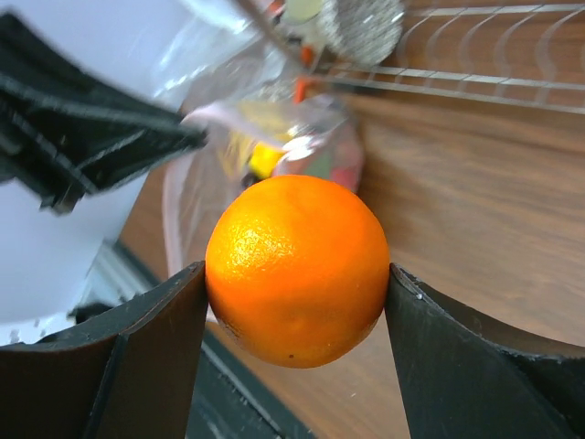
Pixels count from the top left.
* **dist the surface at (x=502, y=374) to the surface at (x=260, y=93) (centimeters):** 58
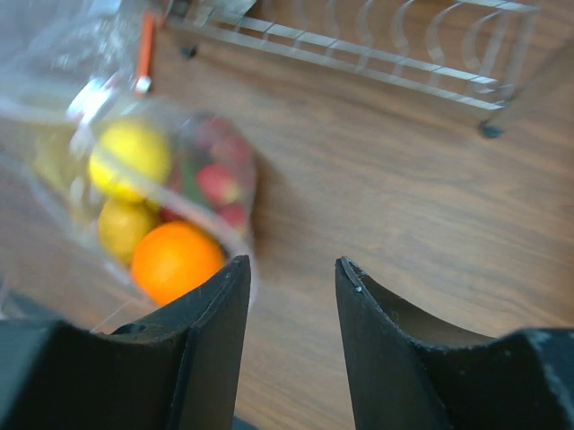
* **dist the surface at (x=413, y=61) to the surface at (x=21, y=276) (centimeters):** 59
